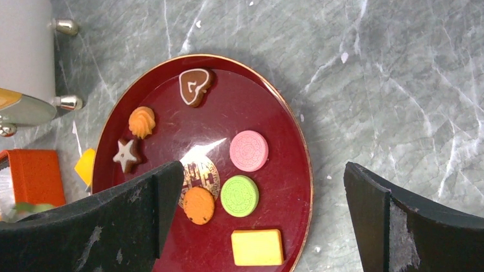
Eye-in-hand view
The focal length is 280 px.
How wide is the yellow rectangle at (256,244), for grasping purposes, in centimeters? Around 3.6cm.
I'd like to know which is nearer the camera: the orange swirl at (142,123) or the yellow rectangle at (256,244). The yellow rectangle.
From this vantage point, how far off is the orange round at (199,204), in centimeters? Around 32.6cm.
